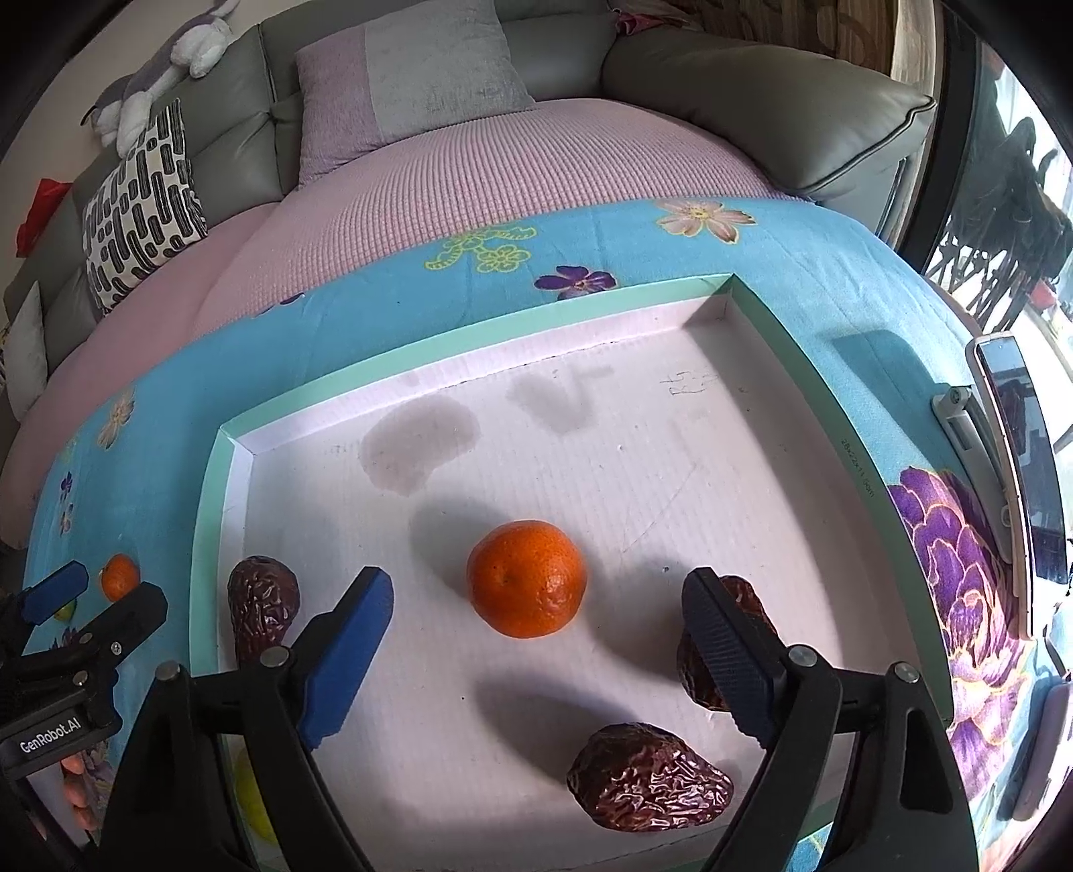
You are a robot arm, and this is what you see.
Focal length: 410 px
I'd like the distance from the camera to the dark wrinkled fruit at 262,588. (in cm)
13.3 centimeters
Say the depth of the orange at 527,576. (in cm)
11.8 centimeters
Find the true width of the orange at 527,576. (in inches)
1.5 inches
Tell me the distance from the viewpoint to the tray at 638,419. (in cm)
17.7 centimeters
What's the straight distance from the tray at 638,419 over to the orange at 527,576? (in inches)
3.6 inches
